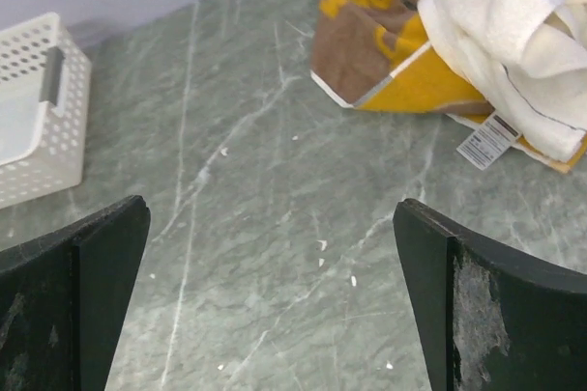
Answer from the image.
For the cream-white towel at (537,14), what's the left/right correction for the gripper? 19.2 cm to the right
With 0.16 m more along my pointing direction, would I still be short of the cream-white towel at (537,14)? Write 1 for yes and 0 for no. 1
